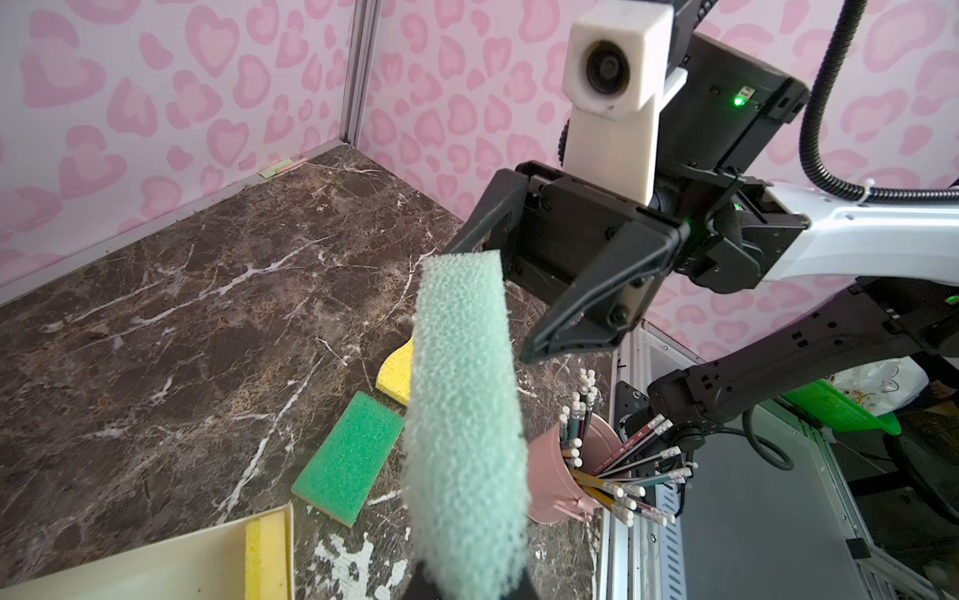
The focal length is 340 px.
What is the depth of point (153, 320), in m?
0.375
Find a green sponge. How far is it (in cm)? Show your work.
Location: (334, 482)
Opposite edges: (324, 441), (377, 474)
Apparent span = √((377 - 324)² + (474 - 441)²) = 62 px
True span ≈ 6.4 cm
Depth = focal length · true span / apparent span = 340 · 6.4 / 62 = 35.1 cm
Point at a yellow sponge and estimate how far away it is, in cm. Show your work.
Location: (264, 530)
Opposite edges: (245, 556), (285, 555)
Apparent span = √((285 - 245)² + (556 - 555)²) = 40 px
True span ≈ 2.3 cm
Depth = focal length · true span / apparent span = 340 · 2.3 / 40 = 19.5 cm
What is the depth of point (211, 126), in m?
0.478
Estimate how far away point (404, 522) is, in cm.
35.6
